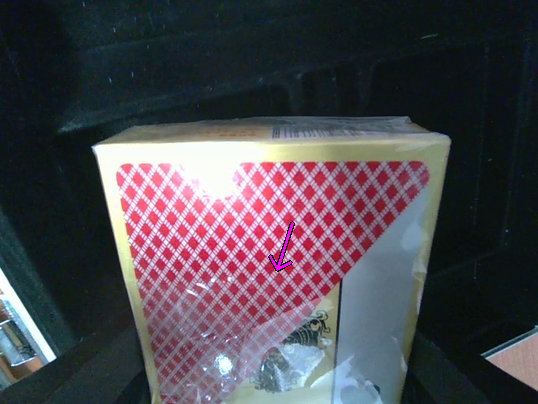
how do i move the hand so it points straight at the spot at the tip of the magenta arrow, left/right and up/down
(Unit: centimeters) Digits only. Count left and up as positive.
(-0.1, 3.1)
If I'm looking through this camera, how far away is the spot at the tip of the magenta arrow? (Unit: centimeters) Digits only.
6.5
